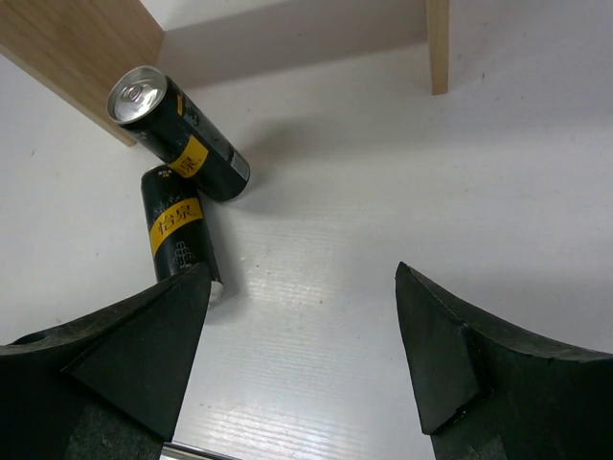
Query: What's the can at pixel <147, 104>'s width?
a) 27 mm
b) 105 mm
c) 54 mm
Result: c) 54 mm
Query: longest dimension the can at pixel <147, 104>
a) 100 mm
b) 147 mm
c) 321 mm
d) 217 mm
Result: b) 147 mm
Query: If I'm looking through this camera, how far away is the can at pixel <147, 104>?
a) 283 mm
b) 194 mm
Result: a) 283 mm
